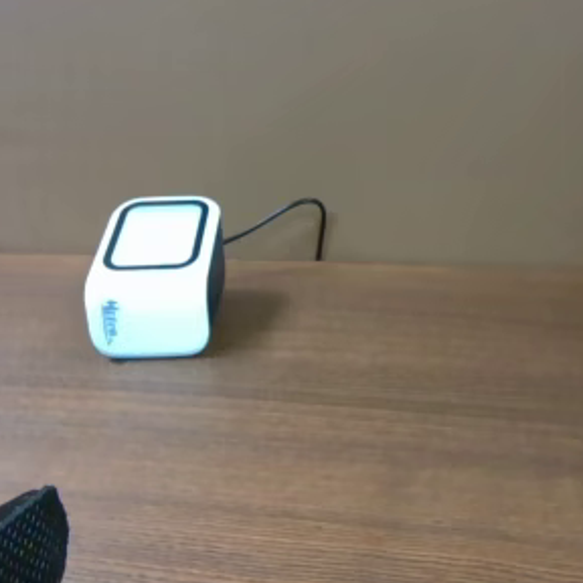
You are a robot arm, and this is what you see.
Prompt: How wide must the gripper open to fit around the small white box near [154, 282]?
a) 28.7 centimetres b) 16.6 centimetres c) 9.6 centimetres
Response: c

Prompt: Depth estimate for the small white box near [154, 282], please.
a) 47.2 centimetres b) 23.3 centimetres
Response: a

